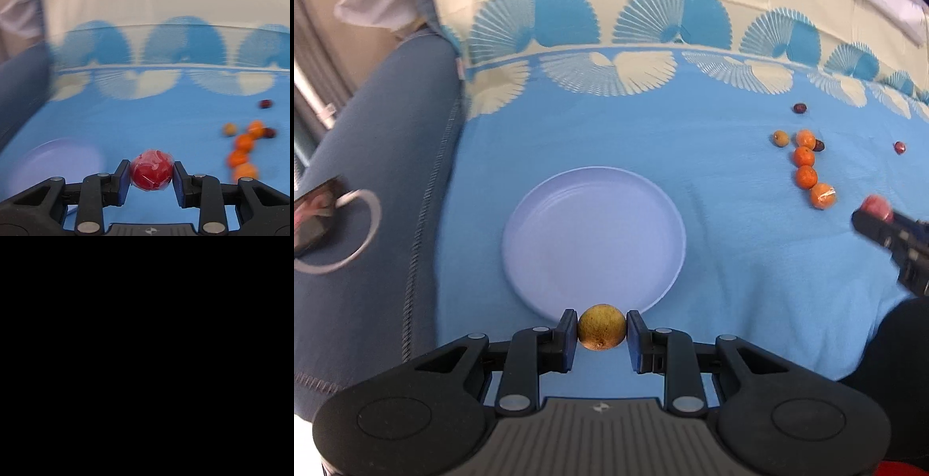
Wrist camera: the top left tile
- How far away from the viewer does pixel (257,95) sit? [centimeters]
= 50.7
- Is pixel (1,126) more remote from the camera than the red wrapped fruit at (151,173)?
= yes
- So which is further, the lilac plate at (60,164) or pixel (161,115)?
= pixel (161,115)
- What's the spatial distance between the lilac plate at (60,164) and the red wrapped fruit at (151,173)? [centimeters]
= 33.6
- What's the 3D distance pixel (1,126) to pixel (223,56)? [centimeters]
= 68.0
